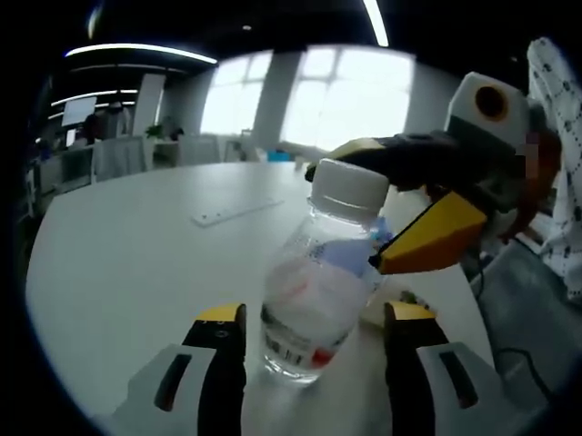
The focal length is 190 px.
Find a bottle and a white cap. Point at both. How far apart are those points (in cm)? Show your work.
Bottle: pixel (316, 285), depth ≈ 8.0 cm
White cap: pixel (348, 191), depth ≈ 6.8 cm
Offset in the image plane ≈ 4.0 cm
Depth offset = 8.0 - 6.8 = 1.2 cm
Straight-line distance = sqrt(offset in the image plane^2 + depth offset^2) = sqrt(4.0^2 + 1.2^2) = 4.2 cm
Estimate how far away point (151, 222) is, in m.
0.295
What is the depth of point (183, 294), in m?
0.185
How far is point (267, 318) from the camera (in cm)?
9.5
